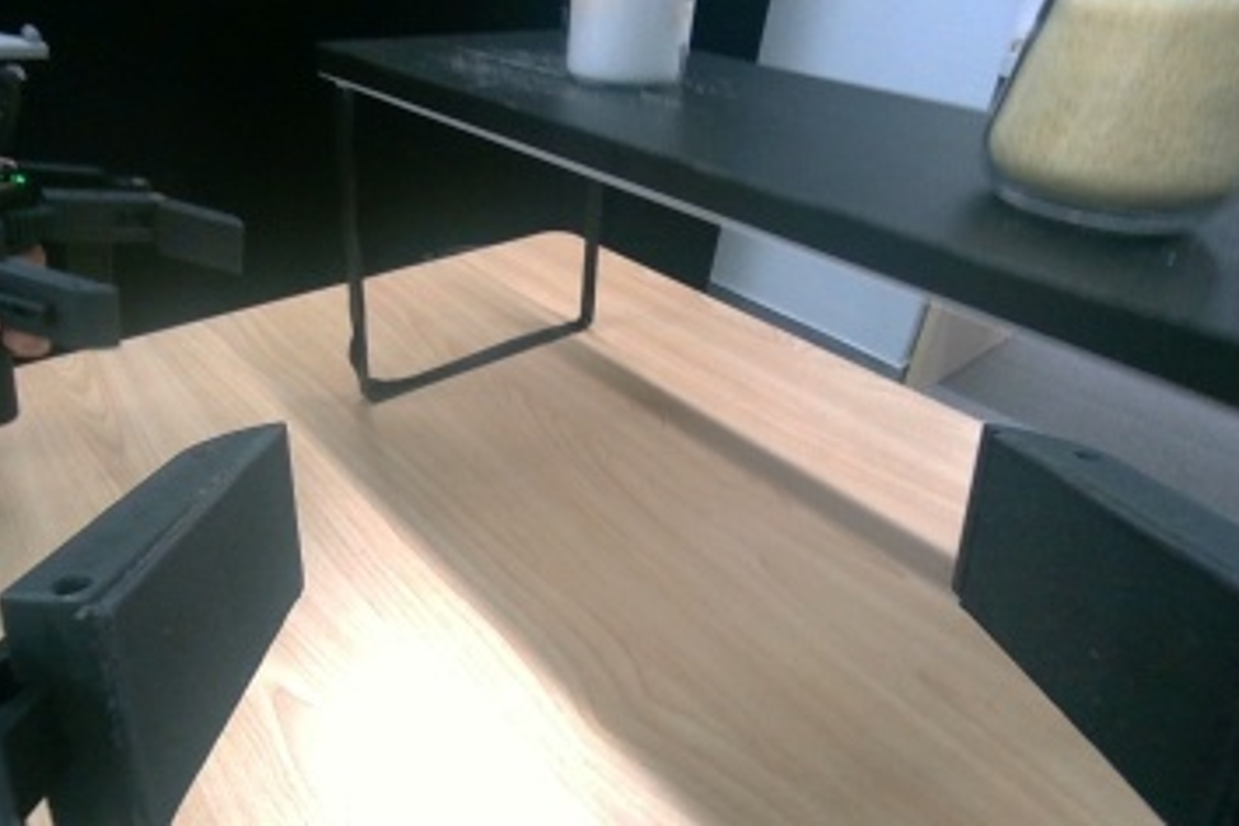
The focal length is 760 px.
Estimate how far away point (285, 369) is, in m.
0.643
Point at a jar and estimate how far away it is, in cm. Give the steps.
Location: (628, 33)
Edges: (568, 35), (687, 35)
Apparent size = 687 - 568 = 119 px
Real size ~ 6.8 cm
Depth = focal length * real size / apparent size = 760 * 6.8 / 119 = 43.4 cm
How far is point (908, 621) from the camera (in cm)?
43.8
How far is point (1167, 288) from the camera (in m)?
0.212
